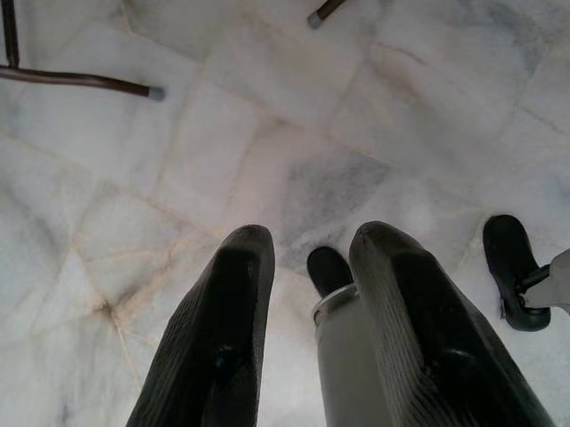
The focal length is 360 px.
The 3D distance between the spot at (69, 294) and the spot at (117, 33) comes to 0.545 m.
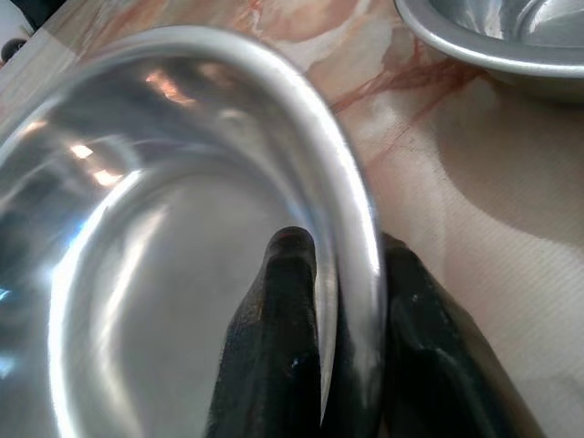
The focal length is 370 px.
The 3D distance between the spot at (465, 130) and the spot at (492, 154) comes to 0.012 m.
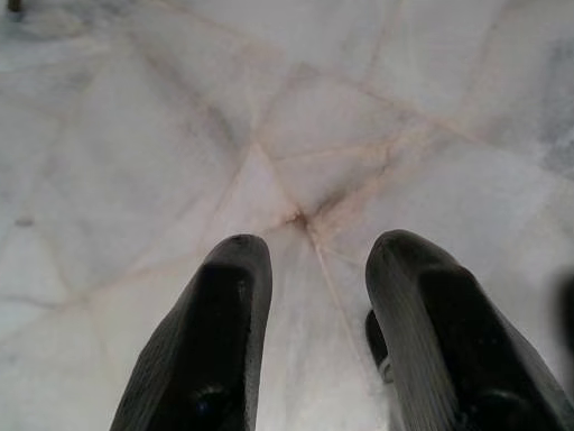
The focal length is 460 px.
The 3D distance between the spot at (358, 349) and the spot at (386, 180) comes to 0.248 m.
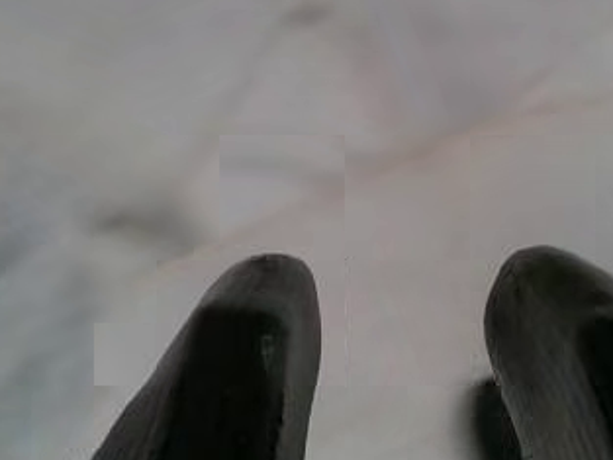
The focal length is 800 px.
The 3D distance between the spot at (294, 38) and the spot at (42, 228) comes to 0.319 m.
